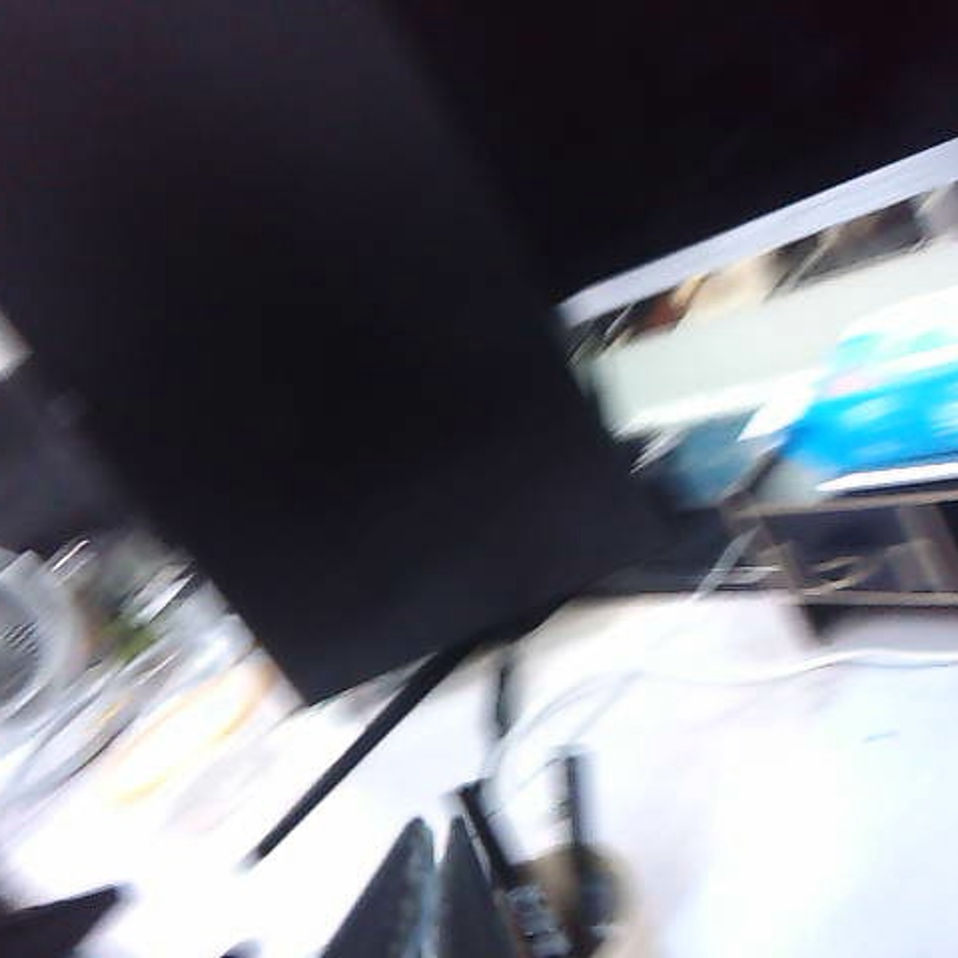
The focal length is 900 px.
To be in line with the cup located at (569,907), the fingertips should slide 0.02 m to the right.
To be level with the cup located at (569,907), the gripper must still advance 0.17 m.
